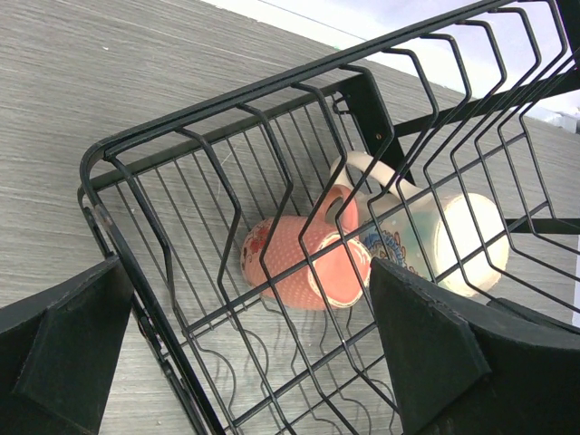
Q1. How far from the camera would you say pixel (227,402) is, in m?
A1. About 0.370 m

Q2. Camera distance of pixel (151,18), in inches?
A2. About 13.7 in

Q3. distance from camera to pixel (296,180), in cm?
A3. About 41.0 cm

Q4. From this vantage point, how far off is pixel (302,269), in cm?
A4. About 28.0 cm

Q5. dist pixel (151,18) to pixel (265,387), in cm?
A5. About 36.6 cm

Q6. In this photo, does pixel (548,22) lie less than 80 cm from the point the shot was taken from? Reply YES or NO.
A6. YES

